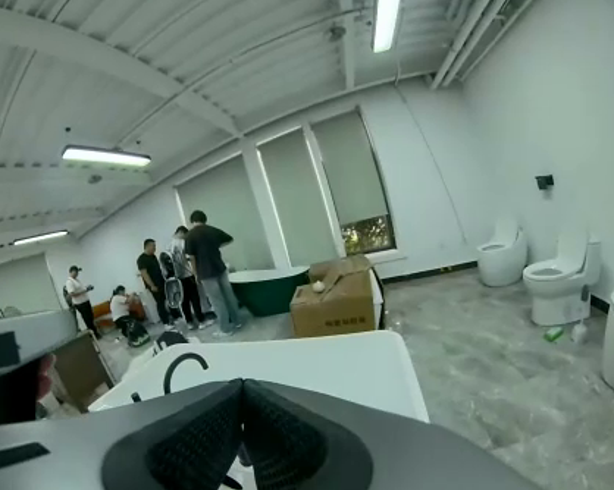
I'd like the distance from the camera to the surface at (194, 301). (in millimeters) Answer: 2818 millimeters.
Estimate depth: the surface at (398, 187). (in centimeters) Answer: 292.9 centimeters.
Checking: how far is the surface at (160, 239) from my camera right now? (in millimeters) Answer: 3516 millimeters.
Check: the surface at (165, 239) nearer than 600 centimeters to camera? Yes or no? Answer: Yes.
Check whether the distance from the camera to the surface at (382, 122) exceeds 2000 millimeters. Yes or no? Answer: Yes.
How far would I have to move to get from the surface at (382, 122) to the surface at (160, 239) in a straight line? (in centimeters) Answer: 403.5 centimeters.
